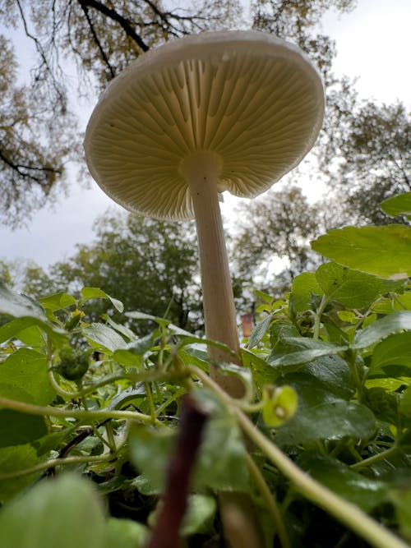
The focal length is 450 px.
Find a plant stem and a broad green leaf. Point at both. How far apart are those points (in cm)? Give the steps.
Plant stem: at (374, 458), depth ≈ 15.1 cm
Broad green leaf: at (210, 456), depth ≈ 9.2 cm
Gap in the image plane ≈ 6.1 cm
Depth gap = 15.1 - 9.2 = 5.9 cm
Distance = √(gap in the image plane² + depth gap²) = √(6.1² + 5.9²) = 8.5 cm
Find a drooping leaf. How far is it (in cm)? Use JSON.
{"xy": [327, 423], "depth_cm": 14.0}
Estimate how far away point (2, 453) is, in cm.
16.8
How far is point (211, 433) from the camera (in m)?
0.094
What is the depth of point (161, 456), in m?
0.096
